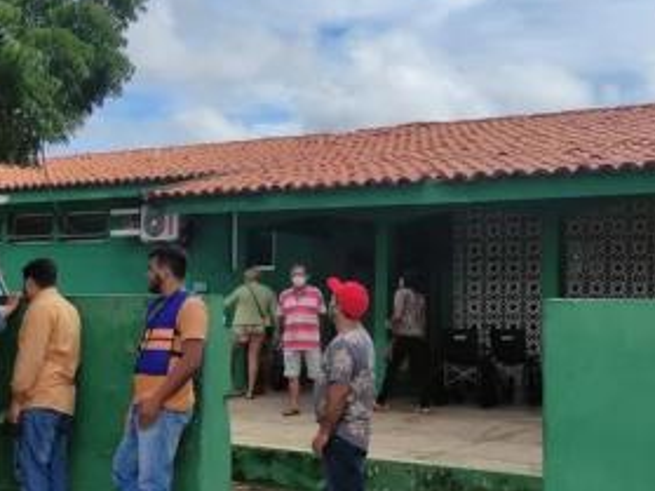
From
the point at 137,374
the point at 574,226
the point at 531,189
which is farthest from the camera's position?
the point at 574,226

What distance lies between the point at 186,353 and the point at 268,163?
32.5ft

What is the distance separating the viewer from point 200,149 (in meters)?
19.1

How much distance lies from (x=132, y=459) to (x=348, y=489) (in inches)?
48.5

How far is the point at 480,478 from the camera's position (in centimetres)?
753

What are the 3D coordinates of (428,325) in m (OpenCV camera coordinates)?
(1.21, 0.97, 13.71)

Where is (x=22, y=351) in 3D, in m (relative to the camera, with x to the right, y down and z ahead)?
(-1.74, 0.61, 6.25)

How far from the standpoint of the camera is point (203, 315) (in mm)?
6054

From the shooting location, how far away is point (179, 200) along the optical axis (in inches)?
541

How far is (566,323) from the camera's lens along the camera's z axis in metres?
5.14

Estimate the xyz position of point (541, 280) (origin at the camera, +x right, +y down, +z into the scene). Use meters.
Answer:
(2.40, 0.40, 12.96)

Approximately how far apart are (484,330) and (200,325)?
8.08 metres

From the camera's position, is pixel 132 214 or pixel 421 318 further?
pixel 132 214

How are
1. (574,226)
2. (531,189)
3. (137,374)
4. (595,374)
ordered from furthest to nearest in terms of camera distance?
(574,226) > (531,189) > (137,374) > (595,374)

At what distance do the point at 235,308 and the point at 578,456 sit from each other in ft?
24.9

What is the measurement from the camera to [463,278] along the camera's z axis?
1391 centimetres

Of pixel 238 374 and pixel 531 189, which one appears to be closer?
pixel 531 189

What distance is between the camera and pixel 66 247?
15.9 m

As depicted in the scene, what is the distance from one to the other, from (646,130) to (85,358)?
851 centimetres

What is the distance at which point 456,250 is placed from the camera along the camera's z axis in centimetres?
1396

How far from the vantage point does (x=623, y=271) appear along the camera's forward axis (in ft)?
43.1

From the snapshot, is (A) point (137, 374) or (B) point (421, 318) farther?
(B) point (421, 318)

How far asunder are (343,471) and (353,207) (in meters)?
6.94
